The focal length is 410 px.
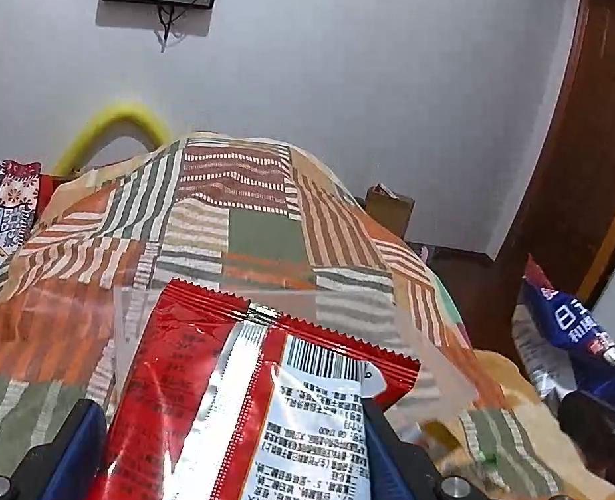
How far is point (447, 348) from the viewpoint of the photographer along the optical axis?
1.556 feet

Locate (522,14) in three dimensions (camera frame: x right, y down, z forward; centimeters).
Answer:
(119.3, -125.0, 167.8)

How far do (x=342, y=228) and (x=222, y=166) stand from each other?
0.730 feet

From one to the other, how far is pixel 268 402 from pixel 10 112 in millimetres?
1629

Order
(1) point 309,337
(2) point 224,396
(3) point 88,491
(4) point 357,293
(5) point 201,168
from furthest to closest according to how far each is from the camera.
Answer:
(5) point 201,168
(4) point 357,293
(1) point 309,337
(2) point 224,396
(3) point 88,491

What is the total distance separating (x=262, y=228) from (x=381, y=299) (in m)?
0.192

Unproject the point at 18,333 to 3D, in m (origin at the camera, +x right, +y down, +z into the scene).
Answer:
(-0.277, 0.076, 0.317)

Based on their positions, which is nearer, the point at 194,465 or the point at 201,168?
the point at 194,465

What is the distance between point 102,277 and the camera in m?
0.391

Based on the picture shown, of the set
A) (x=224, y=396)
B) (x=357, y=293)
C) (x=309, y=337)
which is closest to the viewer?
(x=224, y=396)

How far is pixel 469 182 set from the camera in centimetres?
210.2

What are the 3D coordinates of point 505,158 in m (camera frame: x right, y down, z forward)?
(1.143, -0.538, 2.105)

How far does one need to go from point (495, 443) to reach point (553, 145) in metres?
2.195

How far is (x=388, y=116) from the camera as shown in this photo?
1.751 metres

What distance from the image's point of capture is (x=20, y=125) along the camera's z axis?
4.000 feet

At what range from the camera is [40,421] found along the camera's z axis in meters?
0.224

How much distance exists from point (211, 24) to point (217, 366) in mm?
1523

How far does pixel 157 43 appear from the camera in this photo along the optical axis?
1286 millimetres

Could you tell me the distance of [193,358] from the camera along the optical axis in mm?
105

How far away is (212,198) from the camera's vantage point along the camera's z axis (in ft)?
1.935

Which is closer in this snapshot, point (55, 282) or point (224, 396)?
point (224, 396)

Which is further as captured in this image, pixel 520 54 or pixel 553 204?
pixel 553 204

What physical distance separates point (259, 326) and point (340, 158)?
5.663 feet
